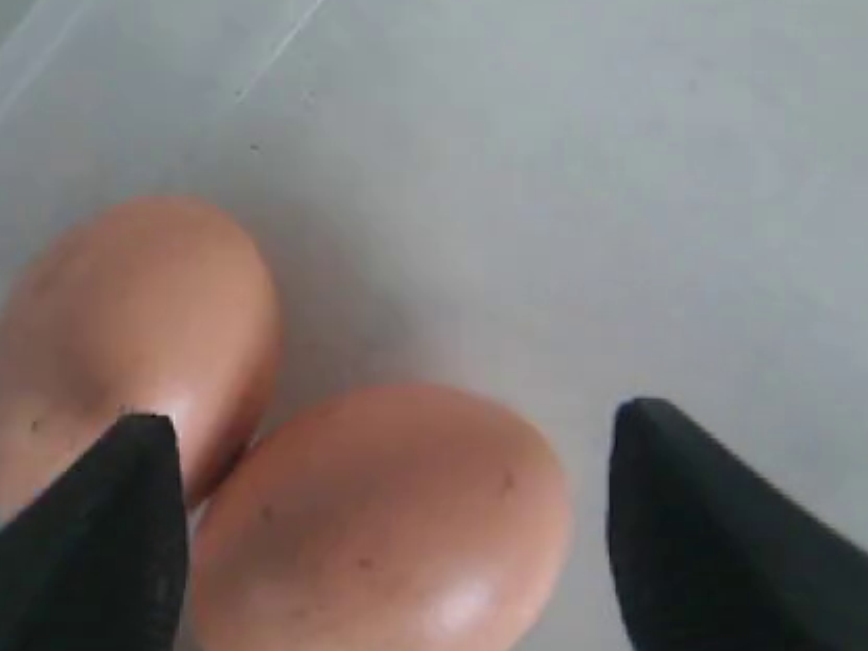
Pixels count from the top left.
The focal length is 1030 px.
is the neighbour on the gripper's right side
Write 1 for yes and 0 for no.
=> 0
How far above or below the gripper's pointing line does the neighbour sit in the in-hand camera, in centimeters? Digits only. Count up as positive.
=> 0.9
How far must the jaws travel forward to reach the level of the neighbour, in centimeters? Digits only.
=> 2.2
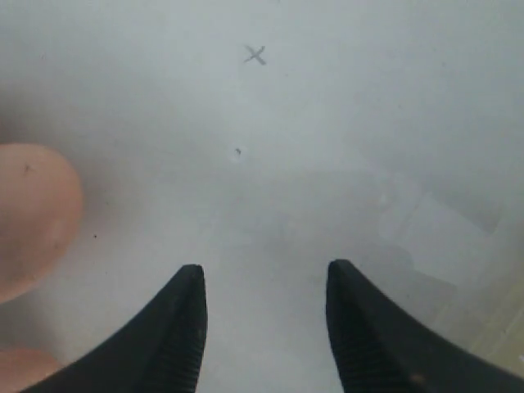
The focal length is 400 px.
is the egg at pixel [33, 216] on the gripper's right side
Write 1 for yes and 0 for no.
=> 0
How far above or below the gripper's pointing line does the egg at pixel [33, 216] sit in the in-hand camera, in centimeters? Digits only. Use signs: + is up.
=> 1.5
How far must the jaws travel forward to reach the level of the egg at pixel [33, 216], in centimeters? Digits only.
=> 2.2
